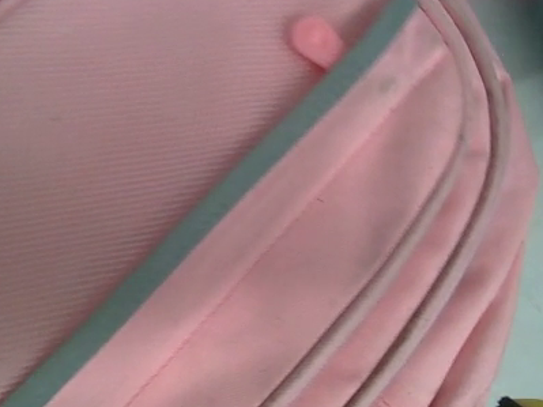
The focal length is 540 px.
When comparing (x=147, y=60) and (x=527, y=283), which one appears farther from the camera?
(x=527, y=283)

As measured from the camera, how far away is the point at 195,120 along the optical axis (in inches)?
7.00

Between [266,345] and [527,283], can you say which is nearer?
[266,345]

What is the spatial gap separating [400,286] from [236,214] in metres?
0.06

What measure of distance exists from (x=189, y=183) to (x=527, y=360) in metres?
0.25

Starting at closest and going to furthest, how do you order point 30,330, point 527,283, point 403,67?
1. point 30,330
2. point 403,67
3. point 527,283

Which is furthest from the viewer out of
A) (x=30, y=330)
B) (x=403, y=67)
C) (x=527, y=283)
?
(x=527, y=283)

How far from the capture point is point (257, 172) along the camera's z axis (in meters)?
0.18

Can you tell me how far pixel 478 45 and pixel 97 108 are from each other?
13.8 centimetres

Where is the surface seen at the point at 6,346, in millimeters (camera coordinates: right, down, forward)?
(-77, 42, 148)

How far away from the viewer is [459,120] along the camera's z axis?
195 millimetres

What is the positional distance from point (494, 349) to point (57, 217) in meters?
0.17

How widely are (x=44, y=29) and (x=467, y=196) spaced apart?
15.5cm

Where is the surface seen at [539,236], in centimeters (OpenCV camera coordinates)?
(16.0, 2.0, 33.0)

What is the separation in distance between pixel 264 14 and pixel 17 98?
0.285 ft

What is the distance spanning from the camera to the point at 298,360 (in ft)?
0.56

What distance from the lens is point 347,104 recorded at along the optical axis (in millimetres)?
183

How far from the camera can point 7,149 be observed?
0.522ft

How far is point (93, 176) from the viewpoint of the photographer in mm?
166

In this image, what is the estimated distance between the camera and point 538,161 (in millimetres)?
338

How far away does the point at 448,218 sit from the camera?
0.19 meters

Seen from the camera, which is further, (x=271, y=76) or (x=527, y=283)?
(x=527, y=283)

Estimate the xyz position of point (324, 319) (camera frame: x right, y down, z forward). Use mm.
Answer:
(17, 38, 177)
